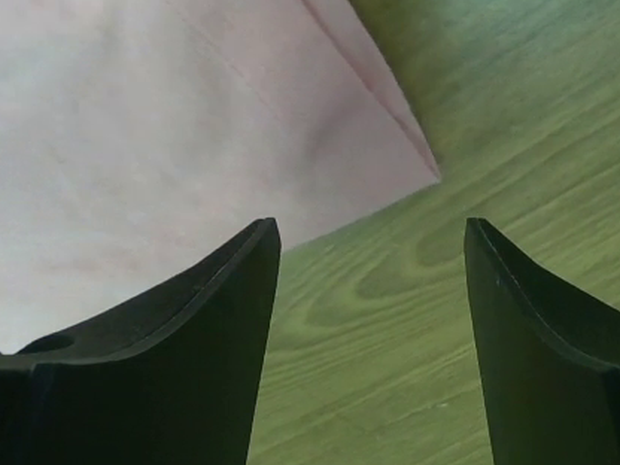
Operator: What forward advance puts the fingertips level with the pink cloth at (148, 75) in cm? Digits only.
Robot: 3.1
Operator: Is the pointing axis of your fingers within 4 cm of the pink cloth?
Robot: no
